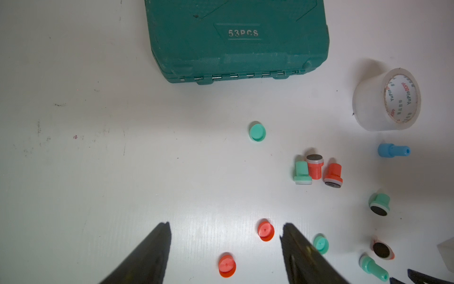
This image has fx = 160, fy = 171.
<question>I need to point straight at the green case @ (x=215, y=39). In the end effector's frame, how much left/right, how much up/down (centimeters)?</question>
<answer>You'd move 1.3cm left and 10.4cm up.</answer>
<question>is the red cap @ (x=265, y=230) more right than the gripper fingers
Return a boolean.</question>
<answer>True</answer>
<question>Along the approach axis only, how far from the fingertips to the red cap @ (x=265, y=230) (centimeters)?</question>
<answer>10.5cm or so.</answer>
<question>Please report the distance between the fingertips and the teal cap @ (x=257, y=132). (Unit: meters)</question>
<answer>Around 0.180m to the teal cap @ (x=257, y=132).</answer>
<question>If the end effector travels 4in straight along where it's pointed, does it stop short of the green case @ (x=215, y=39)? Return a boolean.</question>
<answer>True</answer>
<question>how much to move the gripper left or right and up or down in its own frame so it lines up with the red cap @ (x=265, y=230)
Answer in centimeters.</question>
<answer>You'd move 6.3cm right and 14.5cm down.</answer>
